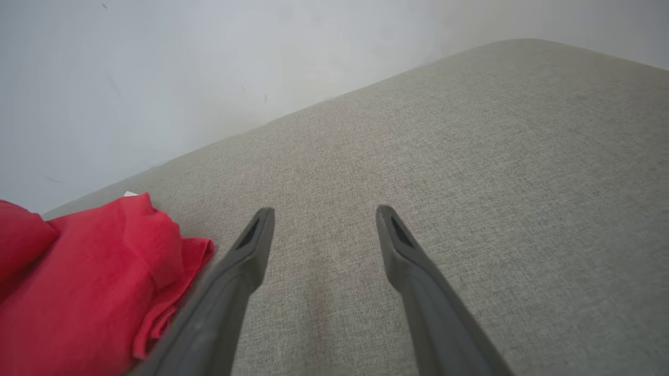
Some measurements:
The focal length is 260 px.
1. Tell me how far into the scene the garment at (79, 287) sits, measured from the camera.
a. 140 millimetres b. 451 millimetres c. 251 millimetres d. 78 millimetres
a
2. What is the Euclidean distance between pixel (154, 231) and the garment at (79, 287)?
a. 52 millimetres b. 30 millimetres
a
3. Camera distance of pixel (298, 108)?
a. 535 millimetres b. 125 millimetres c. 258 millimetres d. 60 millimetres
a
